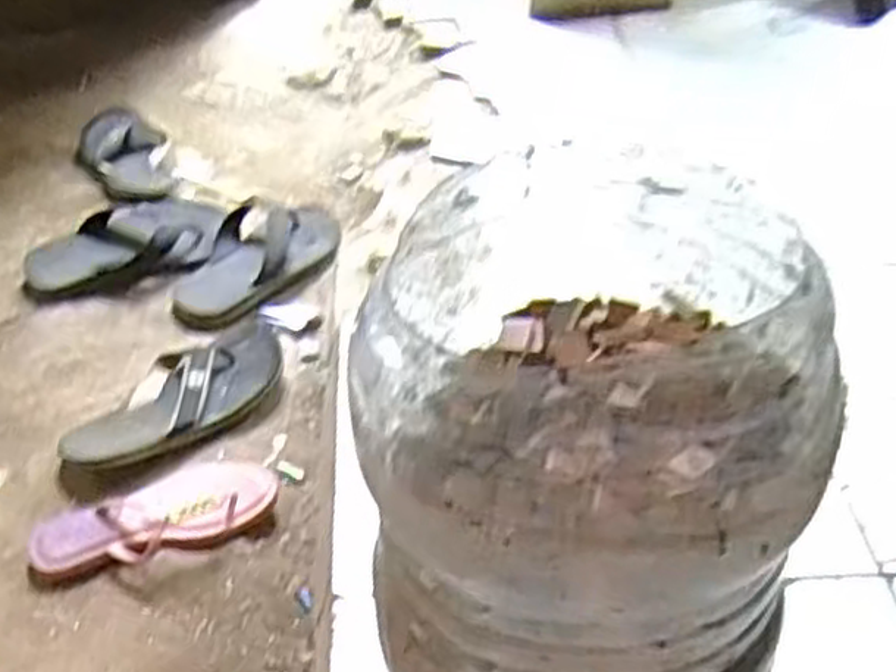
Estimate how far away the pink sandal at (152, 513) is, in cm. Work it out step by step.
Edges: (26, 564), (279, 480)
Real size ~ 24.6 cm
Size in pixels = sqrt((279 - 26)**2 + (564 - 480)**2) = 267 px
Focal length ~ 1030 px
Distance = focal length * real size / size in pixels = 1030 * 24.6 / 267 = 94.9 cm
